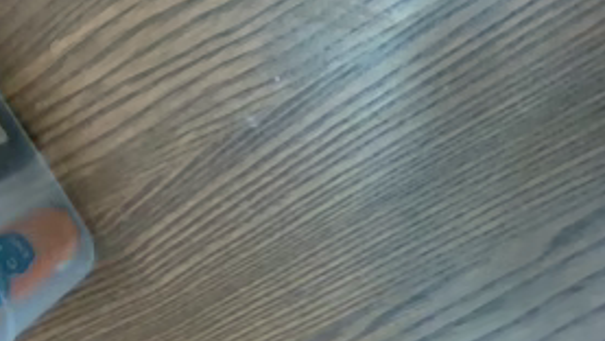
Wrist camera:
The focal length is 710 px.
the surface at (601, 136) vs the surface at (236, 296) nearer = surface at (601, 136)
the surface at (595, 84) depth value (m) = 0.244
the surface at (68, 97) depth from viewpoint (m) = 0.305
distance from camera to the surface at (64, 7) (m) = 0.292
est. distance the surface at (601, 136) to the surface at (232, 171) (m) = 0.141
direct distance the surface at (595, 84)–the surface at (398, 221) (m) = 0.088
lens-to-surface at (232, 171) distance (m) = 0.293
